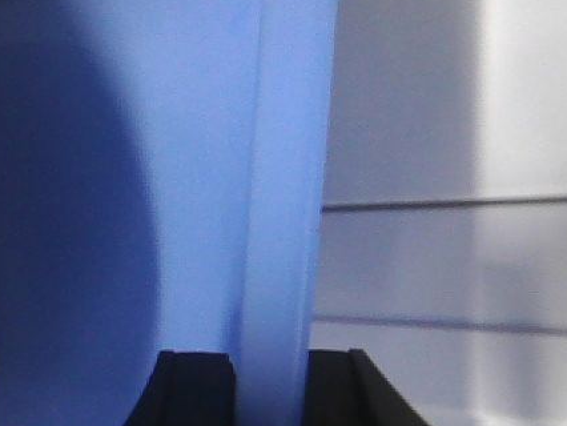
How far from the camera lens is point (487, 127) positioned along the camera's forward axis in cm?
20.1

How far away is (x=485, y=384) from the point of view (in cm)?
20.3

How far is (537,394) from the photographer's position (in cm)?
19.5

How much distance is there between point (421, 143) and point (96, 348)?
0.383 ft

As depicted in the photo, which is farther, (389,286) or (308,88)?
(389,286)

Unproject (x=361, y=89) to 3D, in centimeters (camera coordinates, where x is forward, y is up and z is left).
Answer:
(21.8, 4.0, -2.5)

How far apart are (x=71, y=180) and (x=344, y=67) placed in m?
0.096

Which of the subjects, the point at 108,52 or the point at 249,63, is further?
the point at 108,52

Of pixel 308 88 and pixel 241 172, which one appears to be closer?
pixel 308 88

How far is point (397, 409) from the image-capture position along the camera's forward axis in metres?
0.086

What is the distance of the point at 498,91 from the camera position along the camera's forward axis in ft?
0.655

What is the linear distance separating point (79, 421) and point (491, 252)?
129 mm

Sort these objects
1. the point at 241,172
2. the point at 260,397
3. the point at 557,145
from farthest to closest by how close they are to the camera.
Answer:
the point at 557,145 > the point at 241,172 > the point at 260,397

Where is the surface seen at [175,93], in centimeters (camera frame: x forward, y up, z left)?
(18.0, 3.3, 3.0)

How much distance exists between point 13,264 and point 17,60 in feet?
0.221

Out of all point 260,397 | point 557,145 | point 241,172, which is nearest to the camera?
point 260,397

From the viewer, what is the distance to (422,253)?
0.210 metres

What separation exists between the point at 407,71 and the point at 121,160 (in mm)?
94

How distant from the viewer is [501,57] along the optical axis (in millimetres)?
200

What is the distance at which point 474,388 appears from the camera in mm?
204

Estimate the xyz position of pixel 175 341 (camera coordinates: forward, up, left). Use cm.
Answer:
(17.6, -3.5, 2.9)

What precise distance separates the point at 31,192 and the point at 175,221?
59 mm

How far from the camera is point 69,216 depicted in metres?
0.202
